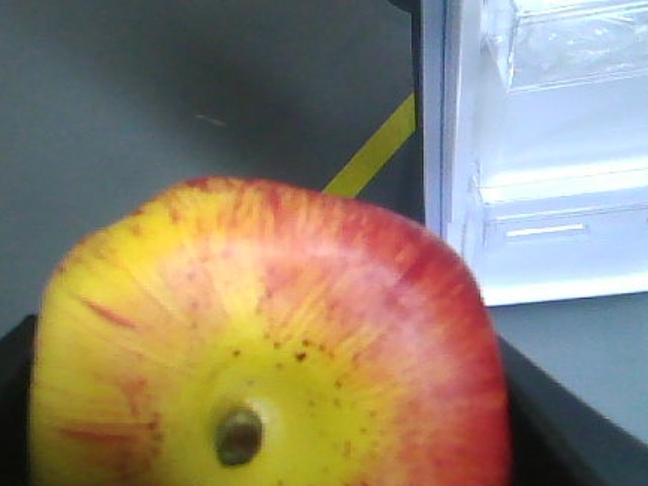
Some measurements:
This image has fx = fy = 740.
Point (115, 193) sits 53in from the camera.
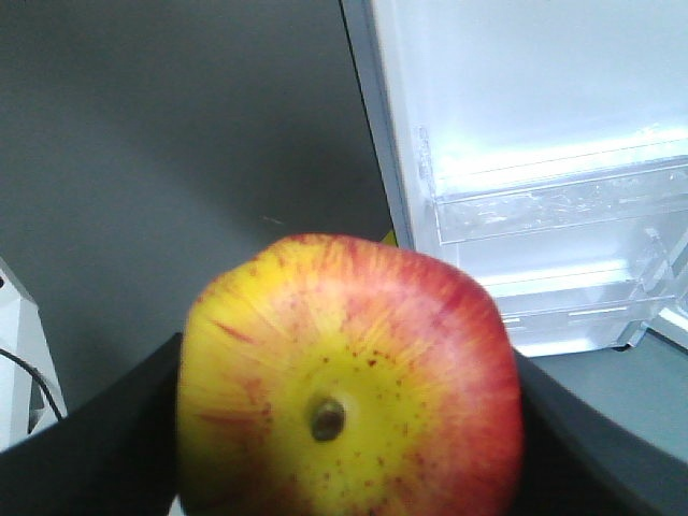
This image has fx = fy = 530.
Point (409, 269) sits 4in from the camera.
